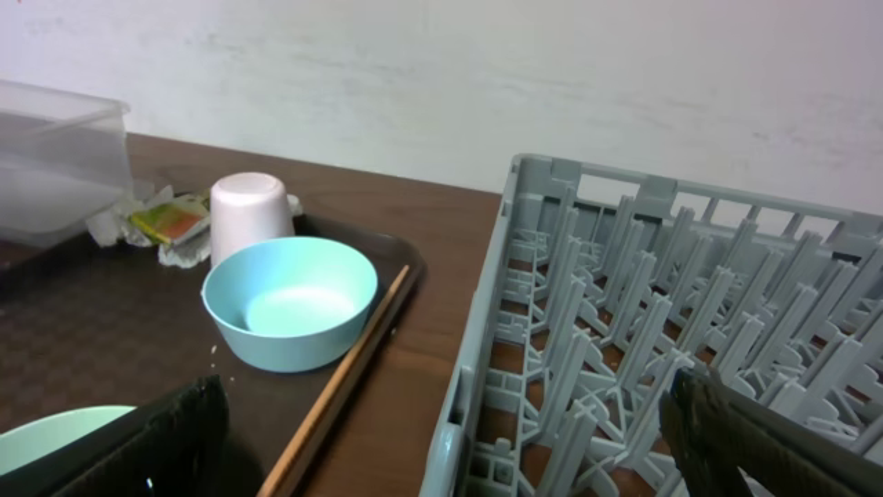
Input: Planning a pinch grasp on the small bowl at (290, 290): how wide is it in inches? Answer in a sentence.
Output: The small bowl at (290, 290) measures 4.5 in across.
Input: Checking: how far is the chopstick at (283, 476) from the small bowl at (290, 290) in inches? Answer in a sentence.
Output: Taking depth into account, the chopstick at (283, 476) and the small bowl at (290, 290) are 6.5 in apart.
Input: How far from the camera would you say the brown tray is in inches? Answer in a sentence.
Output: In this image, the depth of the brown tray is roughly 12.3 in.
